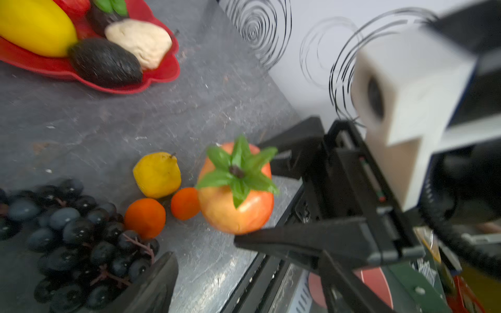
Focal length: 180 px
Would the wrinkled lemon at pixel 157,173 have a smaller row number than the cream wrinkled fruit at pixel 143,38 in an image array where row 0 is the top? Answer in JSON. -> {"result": "no"}
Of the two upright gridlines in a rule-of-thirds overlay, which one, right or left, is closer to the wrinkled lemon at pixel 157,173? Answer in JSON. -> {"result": "left"}
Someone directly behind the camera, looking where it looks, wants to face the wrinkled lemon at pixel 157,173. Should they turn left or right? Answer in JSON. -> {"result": "left"}
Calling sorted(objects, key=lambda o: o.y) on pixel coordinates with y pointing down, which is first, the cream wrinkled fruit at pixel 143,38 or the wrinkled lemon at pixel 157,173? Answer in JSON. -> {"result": "the cream wrinkled fruit"}
